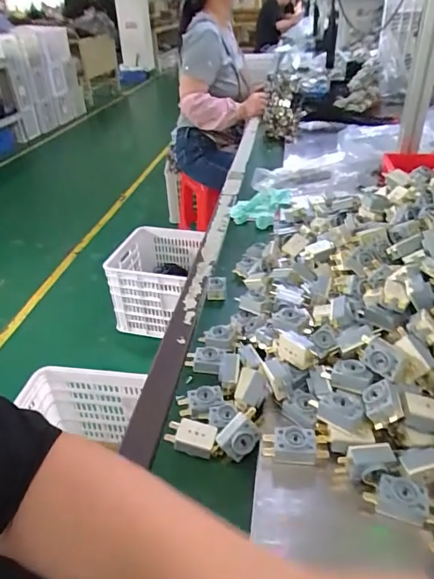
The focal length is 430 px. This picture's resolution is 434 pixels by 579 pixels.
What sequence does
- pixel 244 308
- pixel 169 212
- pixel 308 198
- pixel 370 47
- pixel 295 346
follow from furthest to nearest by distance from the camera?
pixel 169 212 > pixel 370 47 > pixel 308 198 > pixel 244 308 > pixel 295 346

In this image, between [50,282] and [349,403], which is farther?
[50,282]

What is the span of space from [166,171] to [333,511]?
2.529m

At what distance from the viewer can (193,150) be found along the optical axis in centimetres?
197.1

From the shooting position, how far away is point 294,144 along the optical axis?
132.7 centimetres

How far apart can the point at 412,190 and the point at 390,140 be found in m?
0.570

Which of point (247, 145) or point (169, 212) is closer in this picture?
point (247, 145)

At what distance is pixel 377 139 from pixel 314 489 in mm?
1031

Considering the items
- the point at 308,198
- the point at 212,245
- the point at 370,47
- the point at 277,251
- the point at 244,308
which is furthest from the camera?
the point at 370,47

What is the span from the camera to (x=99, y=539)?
0.294 meters

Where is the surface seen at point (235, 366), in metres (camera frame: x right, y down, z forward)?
(0.021, 0.087, 0.483)

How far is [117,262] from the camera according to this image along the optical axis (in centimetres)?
191.1

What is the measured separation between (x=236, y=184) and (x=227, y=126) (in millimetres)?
860

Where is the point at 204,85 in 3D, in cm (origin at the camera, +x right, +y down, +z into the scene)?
(-5.5, -87.8, 183.6)

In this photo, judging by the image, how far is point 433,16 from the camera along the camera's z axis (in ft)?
2.735

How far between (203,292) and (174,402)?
21.2 cm

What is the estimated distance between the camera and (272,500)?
0.358 meters

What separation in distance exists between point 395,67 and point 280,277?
1.610 m

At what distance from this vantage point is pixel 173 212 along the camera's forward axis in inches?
108.22

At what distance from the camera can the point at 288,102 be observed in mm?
1375

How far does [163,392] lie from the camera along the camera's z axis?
0.602 metres

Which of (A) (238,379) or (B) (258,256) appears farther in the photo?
(B) (258,256)

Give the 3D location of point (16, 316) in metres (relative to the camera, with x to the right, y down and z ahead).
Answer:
(-1.002, 0.133, 2.129)
